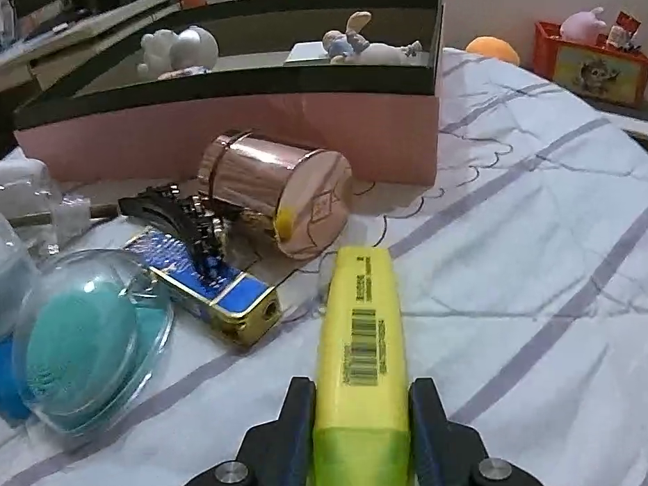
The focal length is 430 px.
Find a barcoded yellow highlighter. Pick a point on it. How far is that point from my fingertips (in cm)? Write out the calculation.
Where the fingertips would meet: at (362, 402), depth ≈ 12.9 cm
Barcoded yellow highlighter: at (361, 431), depth ≈ 10.0 cm
Ahead = object depth − fingertip depth = 10.0 − 12.9 = -2.9 cm
Right of the fingertips ≈ -0.1 cm
Down from the fingertips ≈ -0.1 cm
Distance = √(ahead² + right² + down²) = √((-2.9)² + (-0.1)² + (-0.1)²) = 2.9 cm
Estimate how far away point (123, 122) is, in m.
0.196
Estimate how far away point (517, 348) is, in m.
0.130
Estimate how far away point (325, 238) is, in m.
0.170
